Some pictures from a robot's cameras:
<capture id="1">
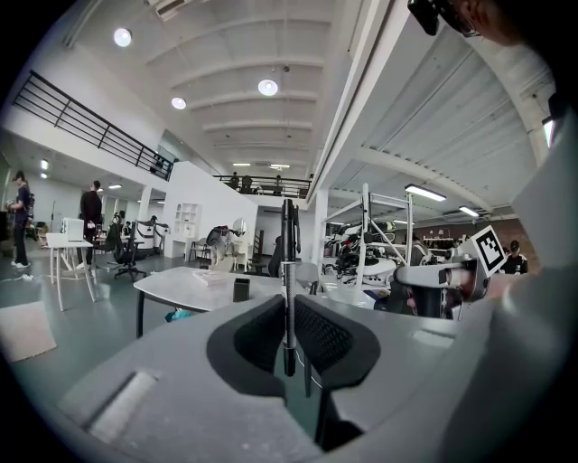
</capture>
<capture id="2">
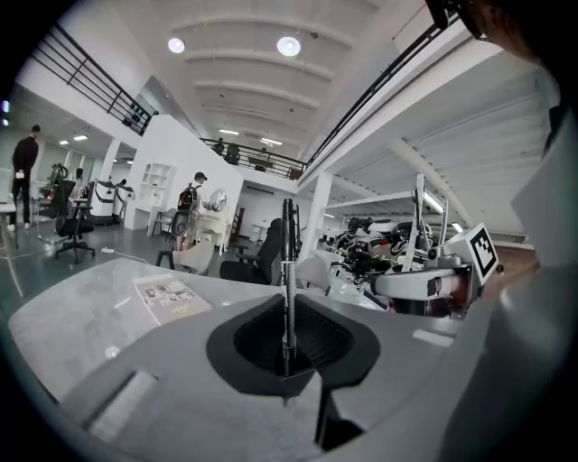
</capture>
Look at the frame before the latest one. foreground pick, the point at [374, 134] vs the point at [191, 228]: point at [374, 134]
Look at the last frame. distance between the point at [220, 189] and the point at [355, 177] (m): 3.6
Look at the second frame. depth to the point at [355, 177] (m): 3.2
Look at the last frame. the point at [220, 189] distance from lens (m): 3.4
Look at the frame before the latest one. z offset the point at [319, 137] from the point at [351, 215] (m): 3.4
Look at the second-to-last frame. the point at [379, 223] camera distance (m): 1.3
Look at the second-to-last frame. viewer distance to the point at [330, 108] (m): 3.8
